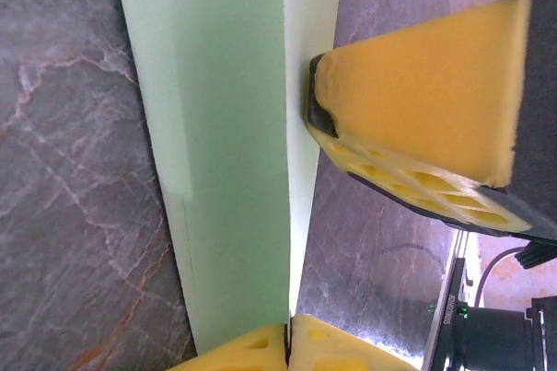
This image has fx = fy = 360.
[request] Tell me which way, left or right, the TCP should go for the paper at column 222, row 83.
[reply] left
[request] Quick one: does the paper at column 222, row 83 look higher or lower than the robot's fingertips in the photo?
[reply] higher
